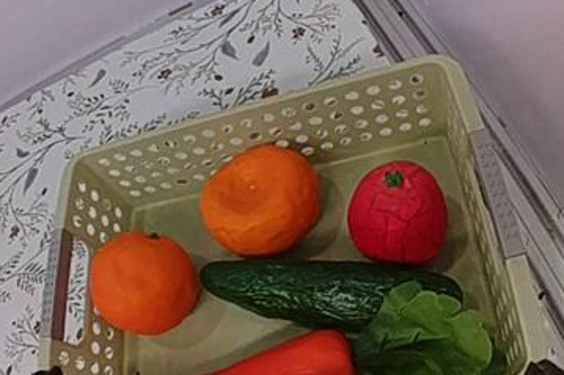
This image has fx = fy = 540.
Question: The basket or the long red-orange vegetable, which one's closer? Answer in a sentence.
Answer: The long red-orange vegetable is the nearer one.

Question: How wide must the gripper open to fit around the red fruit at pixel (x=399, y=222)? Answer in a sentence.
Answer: It's about 5.8 cm across.

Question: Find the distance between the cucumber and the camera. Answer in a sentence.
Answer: The depth is 31.5 cm.

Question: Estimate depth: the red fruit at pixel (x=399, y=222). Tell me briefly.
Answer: Roughly 30.0 cm.

